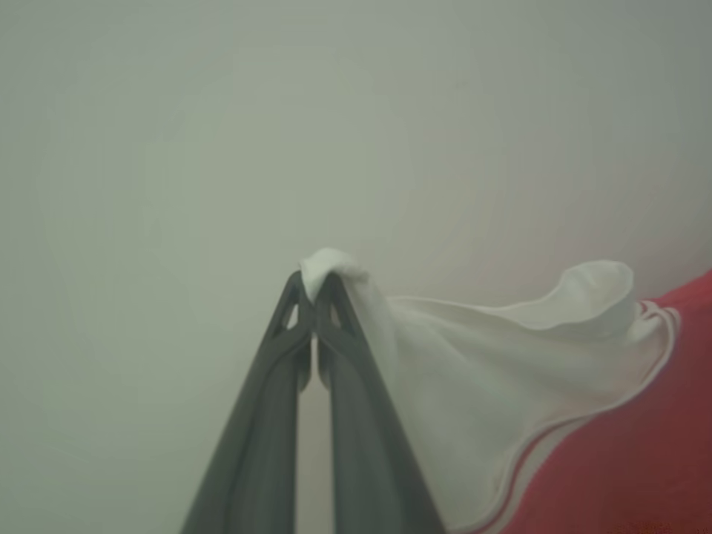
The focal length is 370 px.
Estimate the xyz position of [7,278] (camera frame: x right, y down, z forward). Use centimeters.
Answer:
(-22.4, 0.8, 21.1)

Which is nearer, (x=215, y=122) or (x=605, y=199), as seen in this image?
(x=215, y=122)

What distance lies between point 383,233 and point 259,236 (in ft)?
0.278

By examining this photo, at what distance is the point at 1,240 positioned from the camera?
0.694 feet

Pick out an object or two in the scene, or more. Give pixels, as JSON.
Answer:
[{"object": "garment", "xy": [506, 363]}]

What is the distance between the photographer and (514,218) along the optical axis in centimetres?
27.1

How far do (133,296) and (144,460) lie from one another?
11.3 cm

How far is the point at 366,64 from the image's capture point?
0.244m

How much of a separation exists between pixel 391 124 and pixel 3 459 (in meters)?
0.348

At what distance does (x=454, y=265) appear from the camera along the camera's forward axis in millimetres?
266

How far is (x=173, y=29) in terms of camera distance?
244mm

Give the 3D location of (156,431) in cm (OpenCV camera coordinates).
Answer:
(-13.5, 11.2, 23.7)

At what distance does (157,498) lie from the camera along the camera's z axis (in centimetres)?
24.1

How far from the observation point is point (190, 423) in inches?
9.48

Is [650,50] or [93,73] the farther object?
[650,50]

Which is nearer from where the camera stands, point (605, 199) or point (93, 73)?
point (93, 73)

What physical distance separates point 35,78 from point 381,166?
10.33 inches

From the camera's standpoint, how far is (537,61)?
0.266 metres
